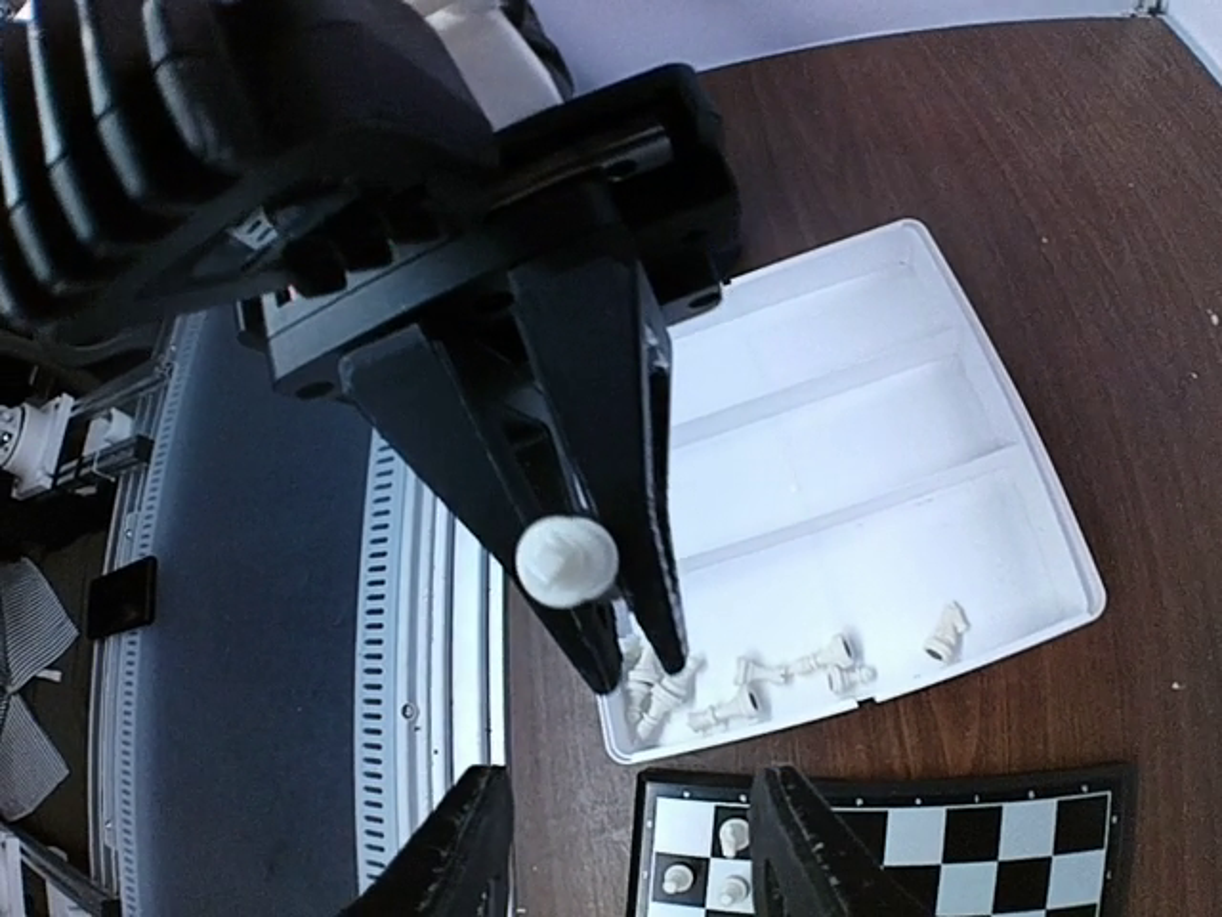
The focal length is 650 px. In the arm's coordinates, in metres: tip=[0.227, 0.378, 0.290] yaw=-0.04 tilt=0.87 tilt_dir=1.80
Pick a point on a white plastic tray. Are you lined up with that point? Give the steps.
White plastic tray: at (863, 478)
Going straight down, the gripper lands at: (780, 740)
Gap right in the image ≈ 0.061 m
Gap up in the image ≈ 0.147 m
Image right, in the arm's axes = (cos(yaw), sin(yaw)) = (cos(-0.04), sin(-0.04)) = (0.999, -0.040)
Image up, in the arm's axes = (-sin(yaw), cos(yaw)) = (0.040, 0.999)
Move = gap right × image right + gap up × image up = 0.061 × (0.999, -0.040) + 0.147 × (0.040, 0.999) = (0.067, 0.144) m
Target = tip + move = (0.227, 0.378) + (0.067, 0.144) = (0.294, 0.522) m
Length of the move = √(0.067² + 0.144²) = 0.159 m
Lined up (within 0.02 m)? 0.159 ≥ 0.02, so no
